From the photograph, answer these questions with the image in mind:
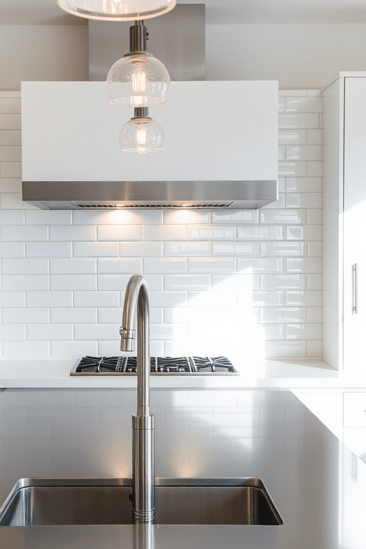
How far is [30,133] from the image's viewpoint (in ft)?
10.2

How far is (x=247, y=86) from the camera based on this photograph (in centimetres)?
319

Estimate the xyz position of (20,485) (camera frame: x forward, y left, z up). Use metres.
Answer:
(1.44, 0.35, -0.45)

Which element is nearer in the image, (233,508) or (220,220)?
(233,508)

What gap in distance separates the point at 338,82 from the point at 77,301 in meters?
1.70

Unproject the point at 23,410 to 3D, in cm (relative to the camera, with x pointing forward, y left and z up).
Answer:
(211, 50, -42)

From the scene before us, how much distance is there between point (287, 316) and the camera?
3.73 meters

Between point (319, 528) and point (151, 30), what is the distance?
259 cm

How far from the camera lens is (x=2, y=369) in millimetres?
3257

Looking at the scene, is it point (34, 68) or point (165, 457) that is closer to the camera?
point (165, 457)

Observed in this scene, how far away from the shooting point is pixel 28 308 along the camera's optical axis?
3.62 metres

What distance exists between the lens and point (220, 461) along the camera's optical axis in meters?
1.60

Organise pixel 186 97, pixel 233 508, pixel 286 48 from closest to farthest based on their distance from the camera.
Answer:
pixel 233 508 → pixel 186 97 → pixel 286 48

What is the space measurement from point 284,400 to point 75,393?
0.71 metres

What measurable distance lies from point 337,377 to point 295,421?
126cm

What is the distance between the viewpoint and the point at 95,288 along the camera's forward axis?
3.63 m

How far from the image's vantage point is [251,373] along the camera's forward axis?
3.27 meters

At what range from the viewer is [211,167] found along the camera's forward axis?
3166mm

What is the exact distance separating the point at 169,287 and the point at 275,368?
0.70 m

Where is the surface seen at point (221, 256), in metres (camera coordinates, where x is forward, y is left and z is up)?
(3.68, -0.20, 0.09)

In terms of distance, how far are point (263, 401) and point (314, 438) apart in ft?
1.59

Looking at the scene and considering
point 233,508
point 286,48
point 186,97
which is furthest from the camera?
point 286,48
